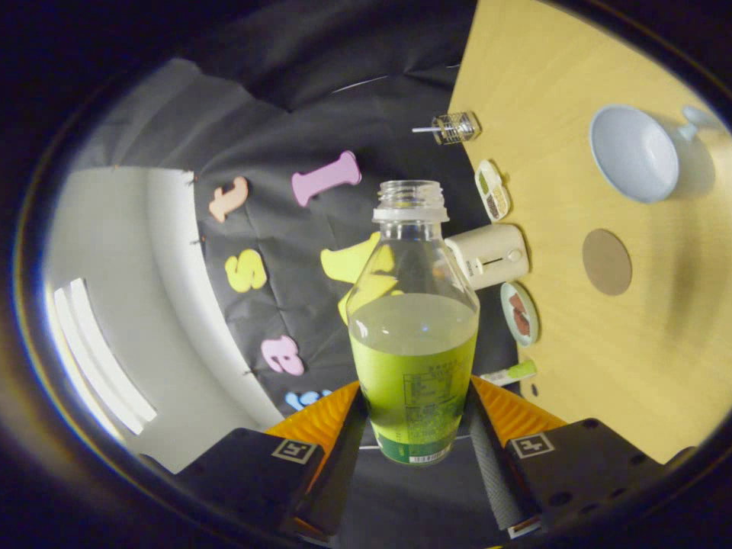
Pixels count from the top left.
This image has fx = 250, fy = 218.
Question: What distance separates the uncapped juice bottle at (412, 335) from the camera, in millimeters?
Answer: 91

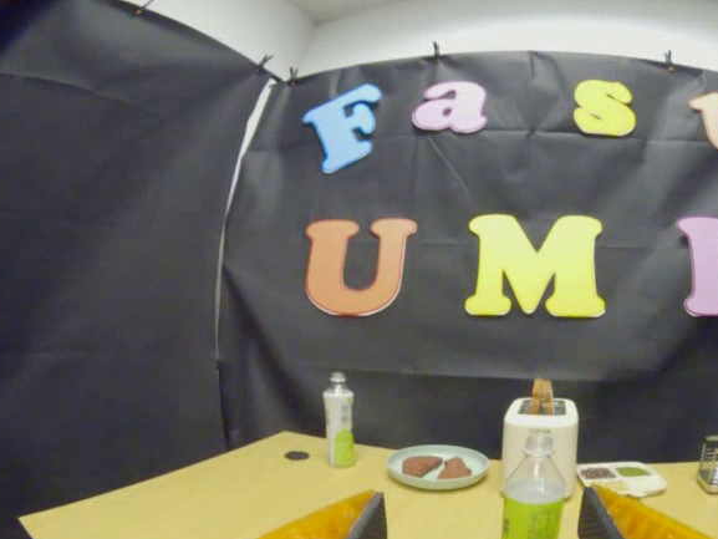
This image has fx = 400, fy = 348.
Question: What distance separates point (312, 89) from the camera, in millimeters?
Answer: 1289

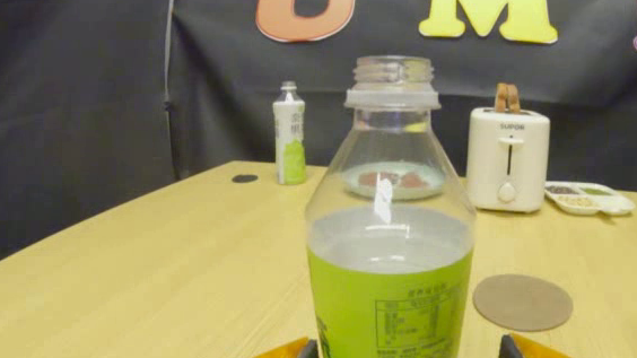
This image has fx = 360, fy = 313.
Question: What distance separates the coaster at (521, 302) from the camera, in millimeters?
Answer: 248

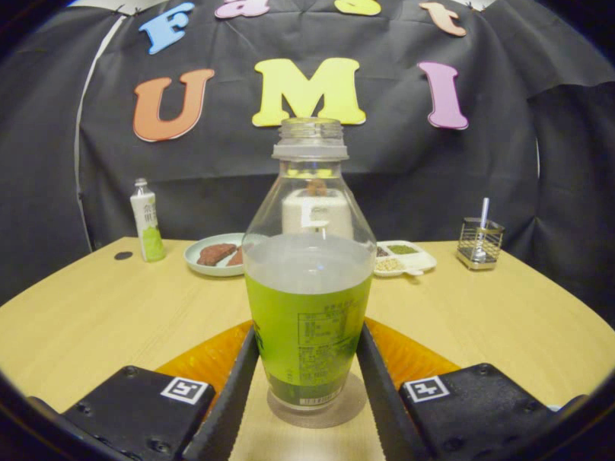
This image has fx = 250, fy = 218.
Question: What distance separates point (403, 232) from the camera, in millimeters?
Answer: 701

